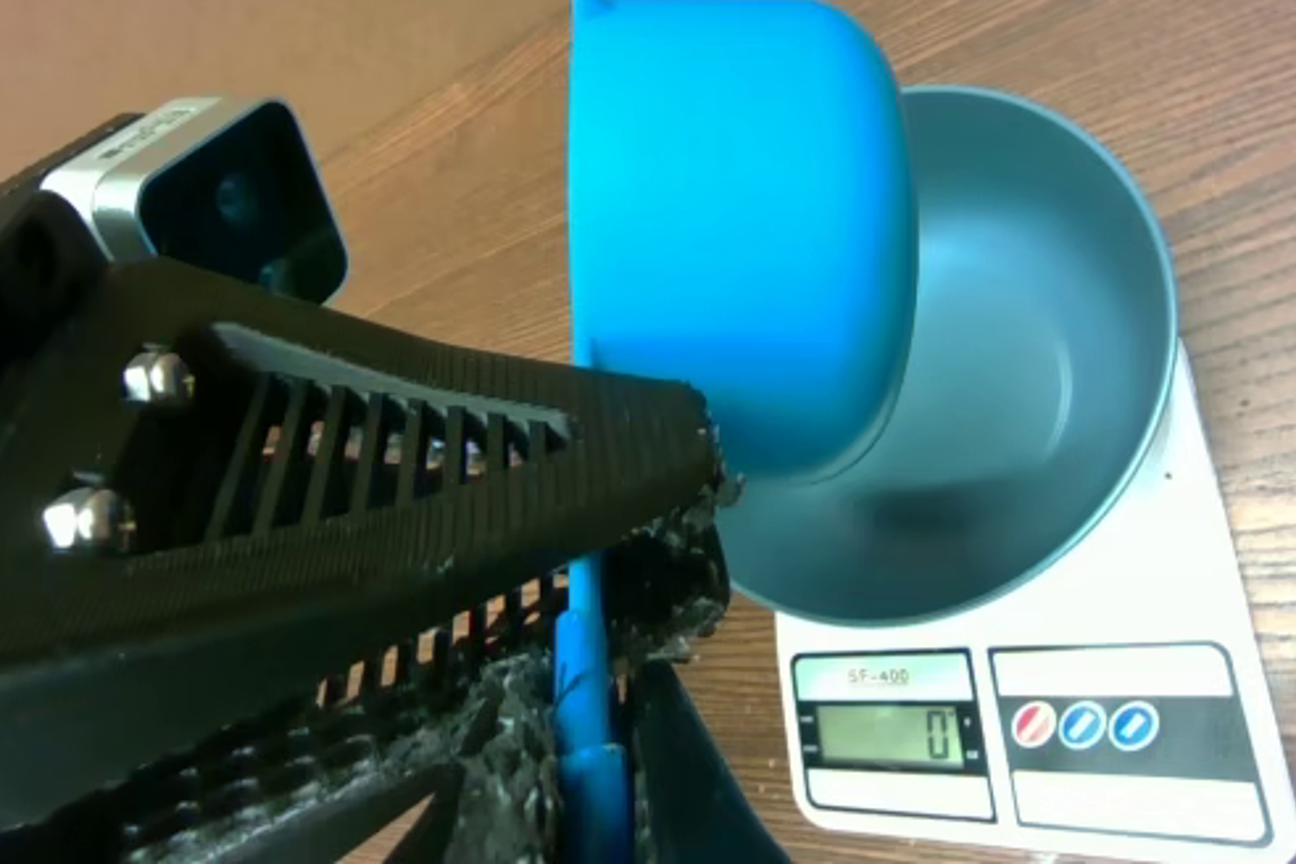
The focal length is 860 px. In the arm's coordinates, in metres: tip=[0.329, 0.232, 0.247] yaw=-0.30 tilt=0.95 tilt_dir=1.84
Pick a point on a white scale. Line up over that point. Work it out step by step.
White scale: at (1039, 723)
Where the gripper would land: (1057, 689)
Error right in the picture: about -0.007 m
Error up in the picture: about -0.011 m
Picture right, in the arm's axes = (cos(yaw), sin(yaw)) = (cos(-0.30), sin(-0.30)) = (0.955, -0.296)
Picture up, in the arm's axes = (-sin(yaw), cos(yaw)) = (0.296, 0.955)
Move = error right * picture right + error up * picture up = -0.007 * (0.955, -0.296) + (-0.011) * (0.296, 0.955) = (-0.010, -0.008) m
New position = tip + move = (0.329, 0.232) + (-0.010, -0.008) = (0.319, 0.224) m
Length of the move = sqrt((-0.010)^2 + (-0.008)^2) = 0.013 m
Lined up before moving (within 0.02 m)? 0.013 < 0.02, so yes
